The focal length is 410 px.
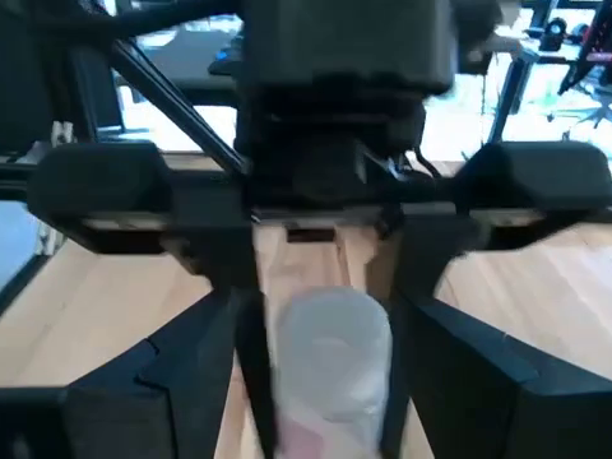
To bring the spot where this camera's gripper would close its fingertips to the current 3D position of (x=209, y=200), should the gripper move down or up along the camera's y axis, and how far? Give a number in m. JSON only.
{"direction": "up", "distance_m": 0.027}

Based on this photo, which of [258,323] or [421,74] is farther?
[258,323]

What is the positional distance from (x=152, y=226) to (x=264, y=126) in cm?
4.7

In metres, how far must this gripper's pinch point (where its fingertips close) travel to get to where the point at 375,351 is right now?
0.034

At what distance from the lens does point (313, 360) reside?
0.127 m

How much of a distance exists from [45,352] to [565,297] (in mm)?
473

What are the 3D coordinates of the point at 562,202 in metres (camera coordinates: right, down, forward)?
(0.082, -0.009, 0.137)

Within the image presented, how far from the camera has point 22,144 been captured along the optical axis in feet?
8.593

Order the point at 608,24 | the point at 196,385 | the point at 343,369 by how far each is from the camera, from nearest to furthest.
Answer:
the point at 196,385, the point at 343,369, the point at 608,24

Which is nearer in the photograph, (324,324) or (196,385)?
(196,385)

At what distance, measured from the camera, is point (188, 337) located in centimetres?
7.3

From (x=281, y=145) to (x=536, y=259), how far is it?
0.429 m

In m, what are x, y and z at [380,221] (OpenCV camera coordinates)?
(0.026, -0.003, 0.149)

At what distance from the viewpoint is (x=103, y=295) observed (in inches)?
14.85

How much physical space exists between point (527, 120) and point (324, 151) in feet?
11.605

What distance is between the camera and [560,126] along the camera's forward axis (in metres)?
3.191

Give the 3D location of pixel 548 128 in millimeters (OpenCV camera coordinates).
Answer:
(1813, -760, 3196)

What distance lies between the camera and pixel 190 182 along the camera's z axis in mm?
121

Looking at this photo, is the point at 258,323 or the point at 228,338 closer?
the point at 228,338

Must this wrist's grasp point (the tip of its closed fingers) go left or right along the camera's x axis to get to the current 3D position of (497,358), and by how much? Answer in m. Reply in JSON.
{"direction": "right", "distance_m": 0.027}

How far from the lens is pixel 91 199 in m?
0.119

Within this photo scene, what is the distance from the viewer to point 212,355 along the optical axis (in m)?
0.079

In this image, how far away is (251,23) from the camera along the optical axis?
0.087 m

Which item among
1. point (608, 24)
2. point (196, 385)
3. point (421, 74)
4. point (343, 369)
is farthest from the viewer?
point (608, 24)

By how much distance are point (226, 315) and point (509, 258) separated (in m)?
0.447

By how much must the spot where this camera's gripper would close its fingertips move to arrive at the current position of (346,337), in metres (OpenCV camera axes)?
(0.009, 0.015, 0.021)

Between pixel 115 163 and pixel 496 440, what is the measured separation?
0.116 m
